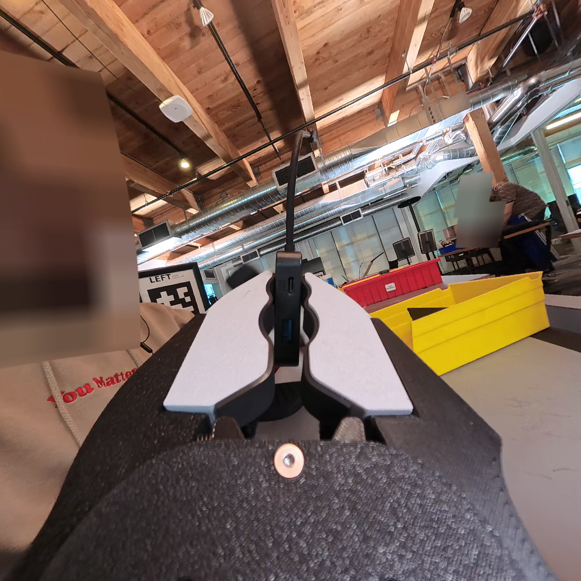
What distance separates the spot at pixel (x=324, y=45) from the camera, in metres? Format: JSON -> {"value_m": 2.70}
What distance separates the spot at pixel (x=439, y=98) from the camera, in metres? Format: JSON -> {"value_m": 3.66}
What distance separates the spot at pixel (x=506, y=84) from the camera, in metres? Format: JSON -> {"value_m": 3.30}
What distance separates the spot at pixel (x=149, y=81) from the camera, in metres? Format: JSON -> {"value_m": 2.12}
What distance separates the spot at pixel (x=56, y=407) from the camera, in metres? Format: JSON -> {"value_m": 0.28}
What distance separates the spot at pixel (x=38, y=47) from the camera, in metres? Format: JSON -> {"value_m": 1.95}
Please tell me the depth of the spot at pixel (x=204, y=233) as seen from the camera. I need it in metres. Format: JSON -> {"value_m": 4.53}
